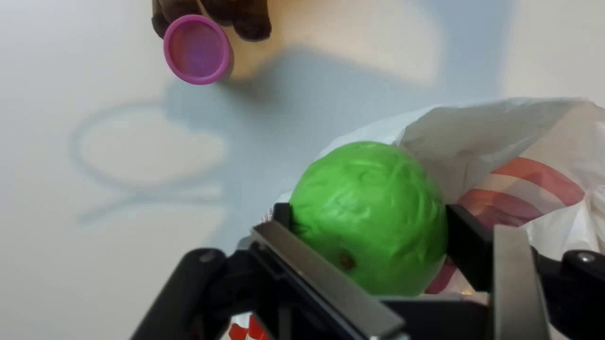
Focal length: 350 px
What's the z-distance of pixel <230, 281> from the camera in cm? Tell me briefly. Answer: It's roughly 10.4cm from the lens.
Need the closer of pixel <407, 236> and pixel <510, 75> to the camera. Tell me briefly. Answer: It looks like pixel <407, 236> is nearer.
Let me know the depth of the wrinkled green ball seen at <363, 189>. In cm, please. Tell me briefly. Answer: Looks like 13.2cm.
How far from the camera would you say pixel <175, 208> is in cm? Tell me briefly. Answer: 35.7cm.
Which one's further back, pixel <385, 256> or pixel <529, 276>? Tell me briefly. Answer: I'd go with pixel <385, 256>.
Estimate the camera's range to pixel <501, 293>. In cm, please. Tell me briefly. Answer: Approximately 8.8cm.
